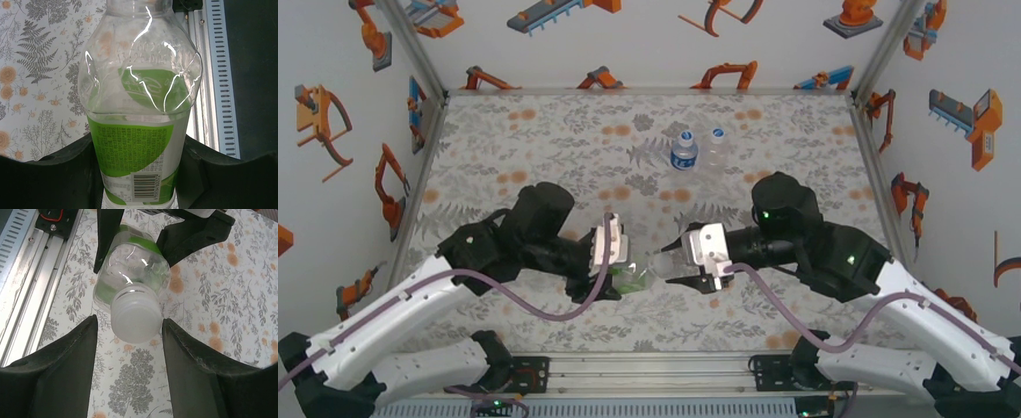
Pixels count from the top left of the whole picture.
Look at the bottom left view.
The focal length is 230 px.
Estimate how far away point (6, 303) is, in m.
0.41
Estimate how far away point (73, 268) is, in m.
0.47
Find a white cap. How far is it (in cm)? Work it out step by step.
Pixel: (134, 317)
Edge pixels: (137, 291), (137, 343)
Apparent size = 343 - 291 = 52 px
True size: about 3.5 cm
Distance = focal length * true size / apparent size = 230 * 3.5 / 52 = 15.5 cm
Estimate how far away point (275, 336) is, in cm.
62.3
